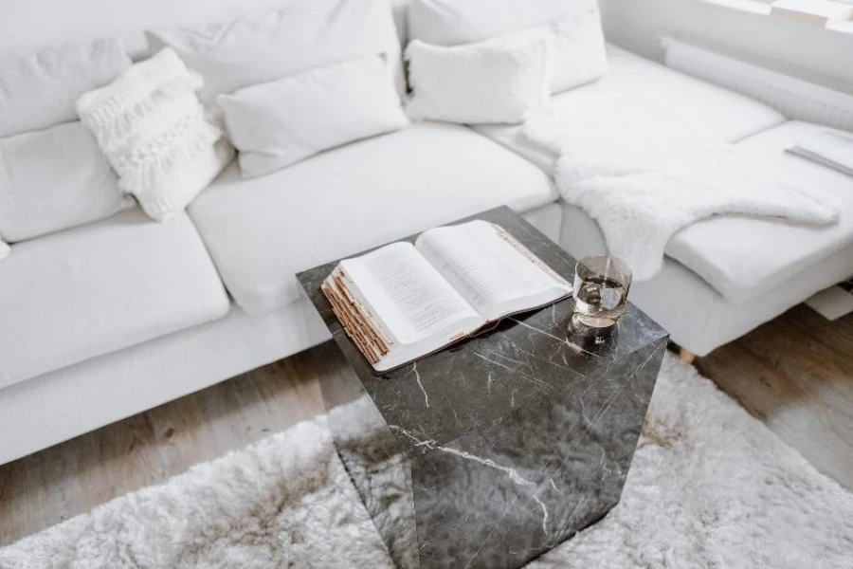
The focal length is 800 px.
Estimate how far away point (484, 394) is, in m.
1.349
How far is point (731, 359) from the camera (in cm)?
195.7
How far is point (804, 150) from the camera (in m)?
2.065
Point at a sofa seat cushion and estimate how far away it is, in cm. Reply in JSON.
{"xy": [354, 205], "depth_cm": 189.8}
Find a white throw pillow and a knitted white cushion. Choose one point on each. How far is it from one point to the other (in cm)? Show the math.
White throw pillow: at (311, 114), depth ≈ 203.2 cm
Knitted white cushion: at (156, 134), depth ≈ 187.1 cm
Gap in the image plane ≈ 34.7 cm
Depth gap = 203.2 - 187.1 = 16.1 cm
Total distance = √(gap in the image plane² + depth gap²) = √(34.7² + 16.1²) = 38.3 cm
